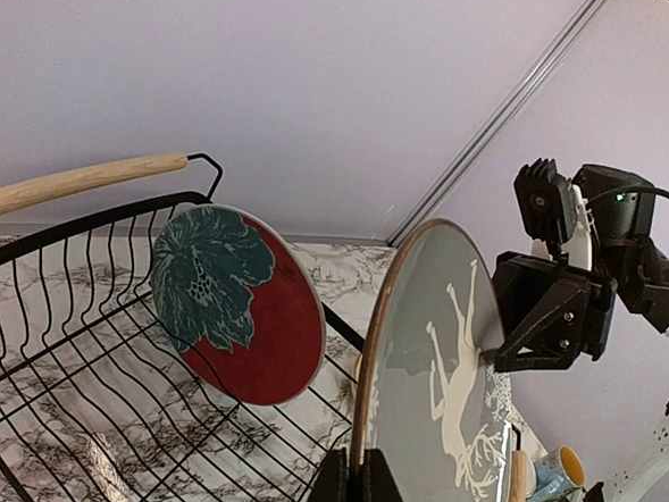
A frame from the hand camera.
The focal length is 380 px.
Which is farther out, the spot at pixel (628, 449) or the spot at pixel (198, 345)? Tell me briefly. The farther one is the spot at pixel (628, 449).
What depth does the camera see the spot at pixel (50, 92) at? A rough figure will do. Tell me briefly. About 0.33 m.
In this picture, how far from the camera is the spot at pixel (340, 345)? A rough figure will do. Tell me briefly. About 0.59 m.
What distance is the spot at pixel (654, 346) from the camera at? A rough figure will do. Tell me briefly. 0.56 m, roughly.
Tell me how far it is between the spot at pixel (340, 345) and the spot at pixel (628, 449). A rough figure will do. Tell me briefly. Somewhere around 0.67 m.
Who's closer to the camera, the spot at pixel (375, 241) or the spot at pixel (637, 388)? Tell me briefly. It's the spot at pixel (637, 388).
